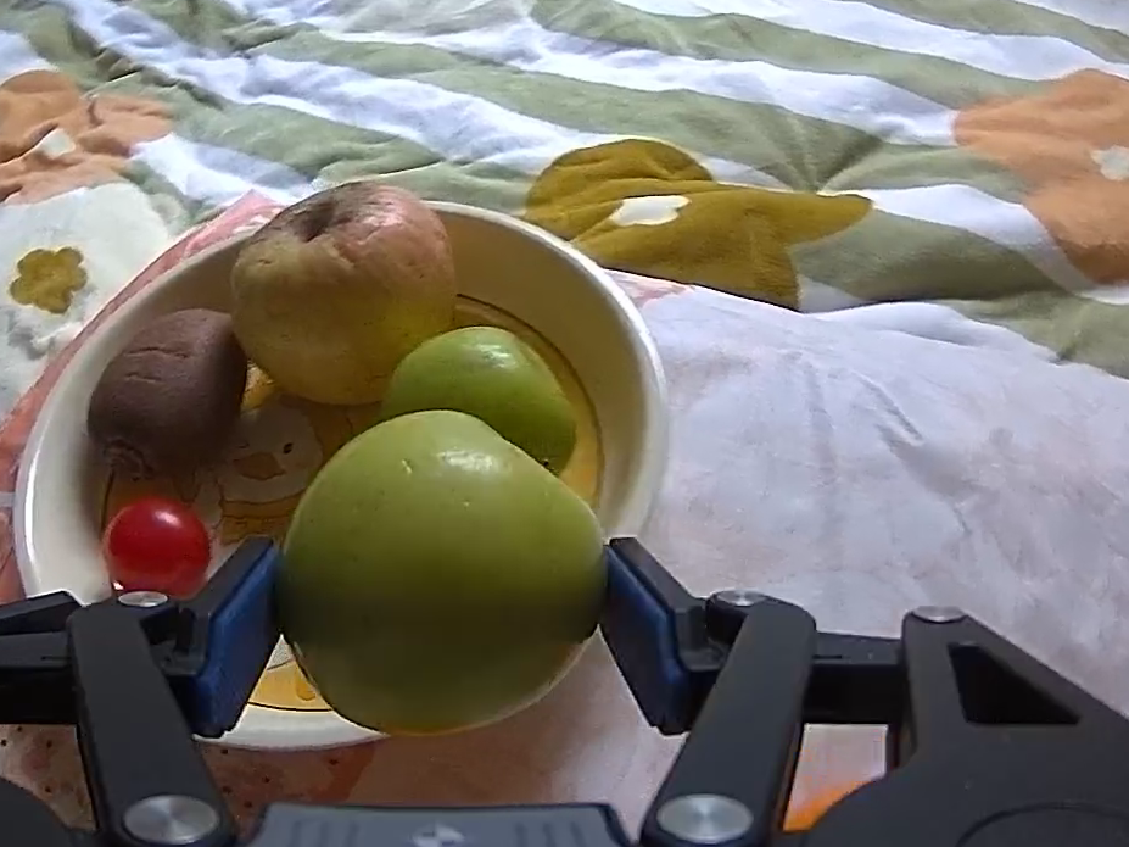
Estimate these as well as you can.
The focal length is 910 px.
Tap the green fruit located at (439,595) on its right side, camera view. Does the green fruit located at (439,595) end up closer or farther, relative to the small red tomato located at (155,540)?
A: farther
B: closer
B
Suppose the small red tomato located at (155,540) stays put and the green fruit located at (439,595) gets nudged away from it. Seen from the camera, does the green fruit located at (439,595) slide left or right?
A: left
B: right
B
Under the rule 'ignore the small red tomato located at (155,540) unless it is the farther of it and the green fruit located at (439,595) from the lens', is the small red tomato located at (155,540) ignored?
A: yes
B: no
B
